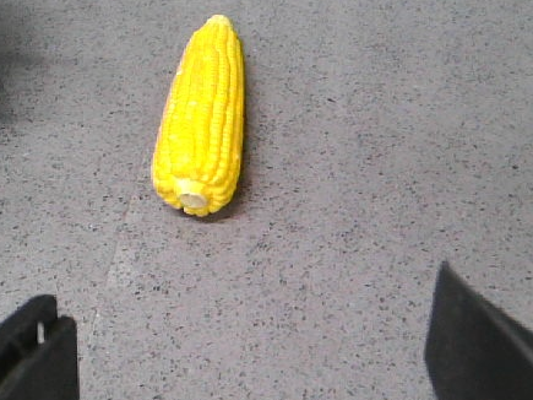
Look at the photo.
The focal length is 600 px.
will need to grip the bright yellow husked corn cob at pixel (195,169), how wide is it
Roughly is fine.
5 centimeters

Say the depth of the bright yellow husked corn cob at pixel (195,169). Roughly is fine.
34 centimeters

